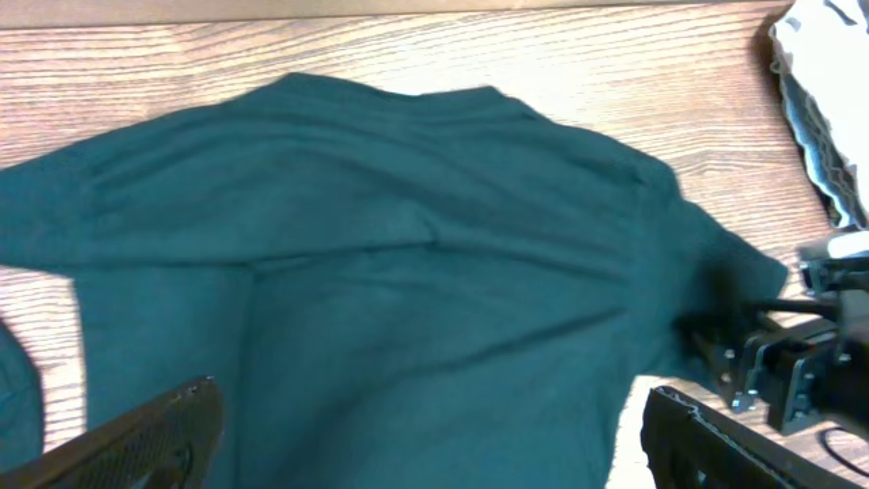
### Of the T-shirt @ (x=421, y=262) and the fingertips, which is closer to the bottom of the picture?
the fingertips

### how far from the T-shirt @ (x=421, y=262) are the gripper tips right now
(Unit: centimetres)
26.8 centimetres

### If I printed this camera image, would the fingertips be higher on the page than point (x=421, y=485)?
yes

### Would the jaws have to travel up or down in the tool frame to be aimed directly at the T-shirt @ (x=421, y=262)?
down

